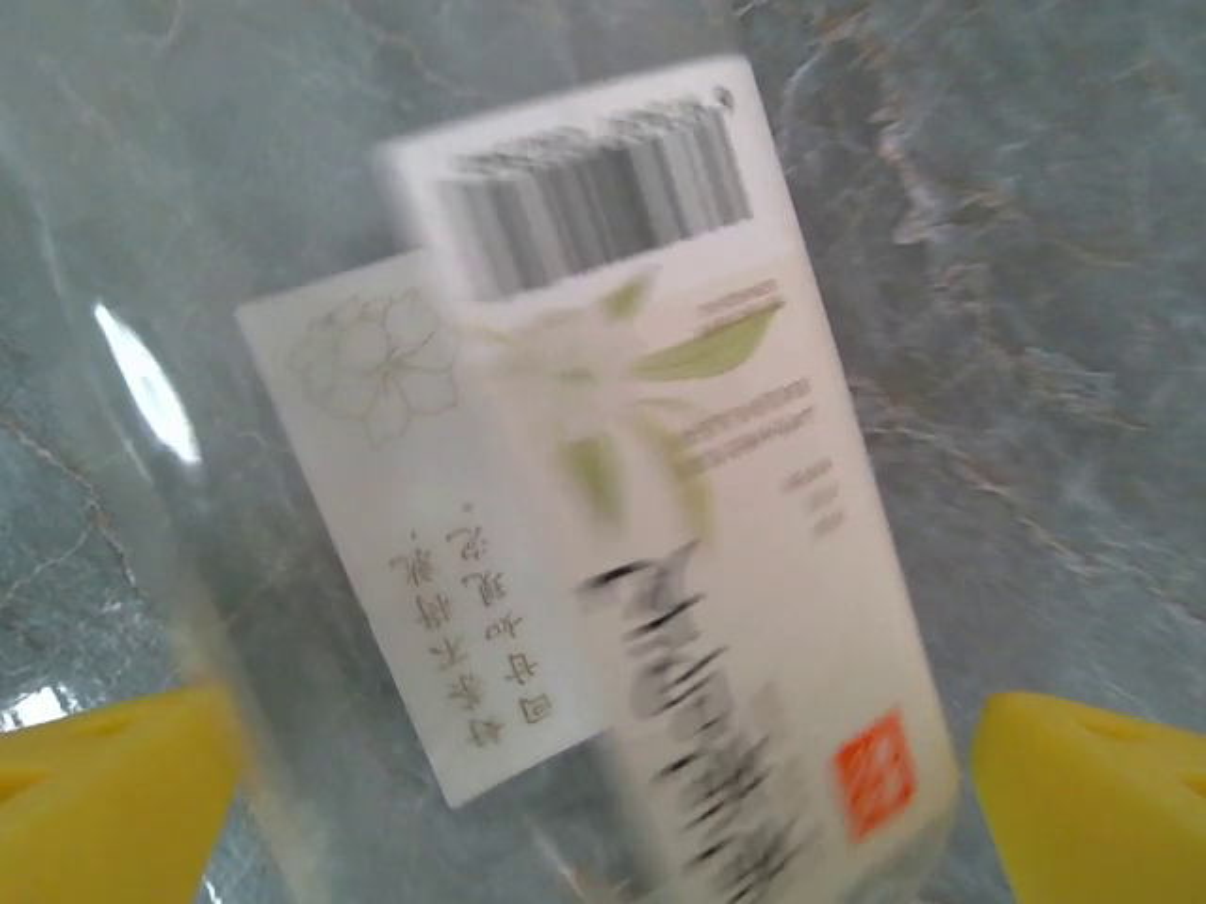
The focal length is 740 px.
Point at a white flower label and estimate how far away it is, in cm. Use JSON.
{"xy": [353, 349], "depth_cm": 10.7}
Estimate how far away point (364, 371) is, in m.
0.107
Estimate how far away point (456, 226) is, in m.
0.107
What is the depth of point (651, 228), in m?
0.111
